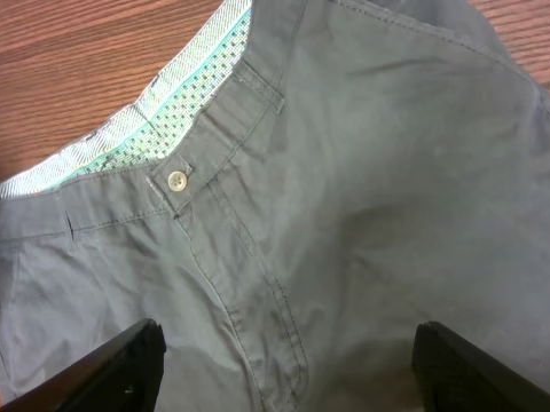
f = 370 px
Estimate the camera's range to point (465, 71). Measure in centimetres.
approx. 21 centimeters
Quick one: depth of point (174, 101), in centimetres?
approx. 27 centimeters
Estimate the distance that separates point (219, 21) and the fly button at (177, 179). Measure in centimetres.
approx. 12 centimeters
